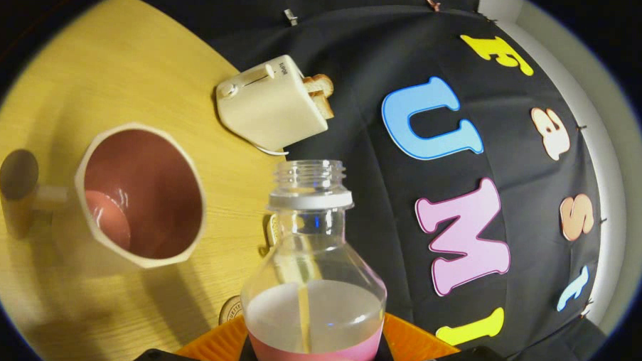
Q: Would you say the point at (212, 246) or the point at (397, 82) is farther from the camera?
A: the point at (397, 82)
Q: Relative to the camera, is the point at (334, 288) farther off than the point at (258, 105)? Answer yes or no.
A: no
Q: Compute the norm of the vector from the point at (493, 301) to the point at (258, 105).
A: approx. 903 millimetres
